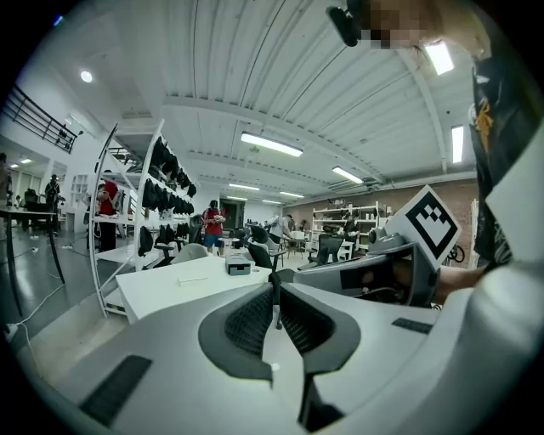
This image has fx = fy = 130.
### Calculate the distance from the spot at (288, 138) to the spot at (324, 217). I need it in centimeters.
approx 321.9 cm

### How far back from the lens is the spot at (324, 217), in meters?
It's about 4.726 m away.

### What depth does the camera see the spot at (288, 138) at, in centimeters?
Close to 244.5 cm.

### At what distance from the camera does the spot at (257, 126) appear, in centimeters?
214.1 cm, roughly.

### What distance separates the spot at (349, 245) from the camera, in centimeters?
It's roughly 306.4 cm from the lens.

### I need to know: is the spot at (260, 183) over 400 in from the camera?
no

